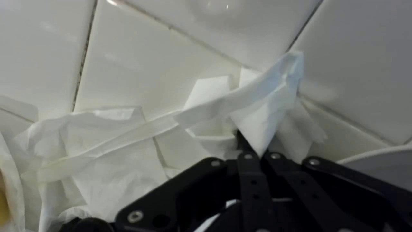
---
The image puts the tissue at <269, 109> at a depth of 14.8 centimetres.
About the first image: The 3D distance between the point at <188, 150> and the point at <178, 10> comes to 9.8 centimetres.
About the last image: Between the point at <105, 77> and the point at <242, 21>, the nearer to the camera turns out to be the point at <242, 21>.
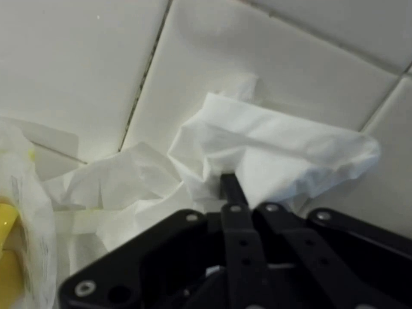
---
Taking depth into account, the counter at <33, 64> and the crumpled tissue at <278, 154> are 13.0 centimetres apart.
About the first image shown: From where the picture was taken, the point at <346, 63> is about 14.0 centimetres away.
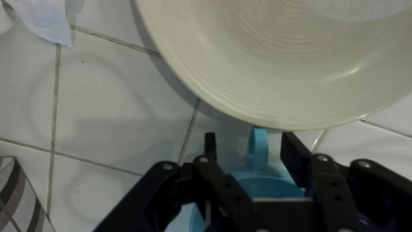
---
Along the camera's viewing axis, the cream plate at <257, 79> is 17.7 centimetres out.
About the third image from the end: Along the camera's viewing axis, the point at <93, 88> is 16.0 centimetres out.
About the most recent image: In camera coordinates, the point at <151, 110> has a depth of 19.7 centimetres.
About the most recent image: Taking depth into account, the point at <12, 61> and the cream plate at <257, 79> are 18.9 centimetres apart.
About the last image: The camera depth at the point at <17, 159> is 21.5 centimetres.
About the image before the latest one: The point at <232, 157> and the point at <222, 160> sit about 0.5 centimetres from each other.
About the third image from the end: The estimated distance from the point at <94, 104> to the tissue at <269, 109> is 12.0 centimetres.
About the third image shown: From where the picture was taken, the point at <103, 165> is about 21.8 centimetres away.
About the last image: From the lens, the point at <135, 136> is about 20.6 centimetres away.
